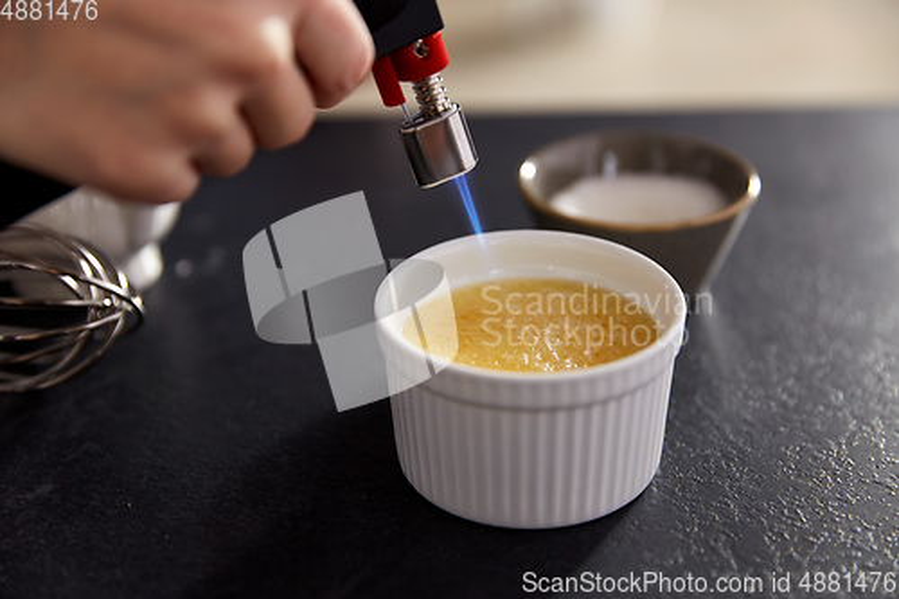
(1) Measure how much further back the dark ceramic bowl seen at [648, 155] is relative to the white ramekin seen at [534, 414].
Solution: 0.161 m.
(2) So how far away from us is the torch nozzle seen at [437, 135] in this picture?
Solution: 0.345 m.
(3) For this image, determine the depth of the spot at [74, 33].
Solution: 0.294 m.
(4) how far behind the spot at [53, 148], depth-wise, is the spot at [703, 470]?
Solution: 0.070 m.
